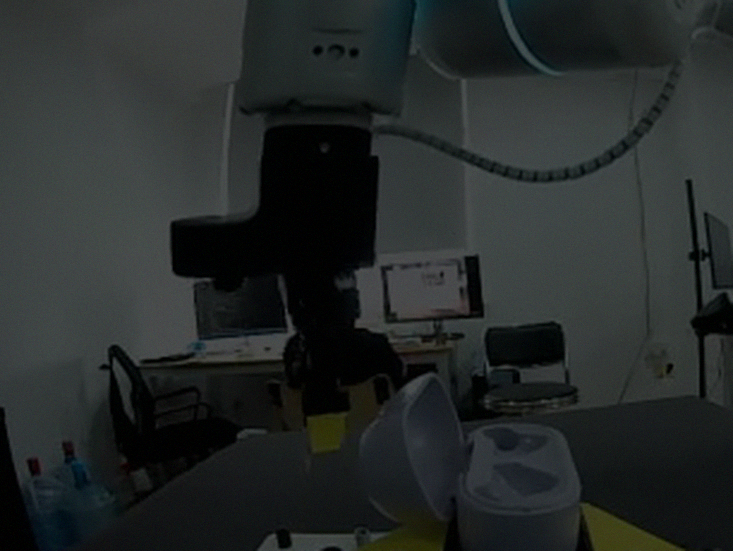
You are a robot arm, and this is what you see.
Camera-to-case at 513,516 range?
8 cm.
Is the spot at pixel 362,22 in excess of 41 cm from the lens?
No.
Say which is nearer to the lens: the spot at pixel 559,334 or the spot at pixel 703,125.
The spot at pixel 559,334.
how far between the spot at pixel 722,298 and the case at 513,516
225 cm.
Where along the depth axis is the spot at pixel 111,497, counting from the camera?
155 cm.
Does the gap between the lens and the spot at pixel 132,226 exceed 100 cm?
Yes.
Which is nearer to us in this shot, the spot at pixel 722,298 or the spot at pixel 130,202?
The spot at pixel 722,298.
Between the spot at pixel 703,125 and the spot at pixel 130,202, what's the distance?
342 cm.
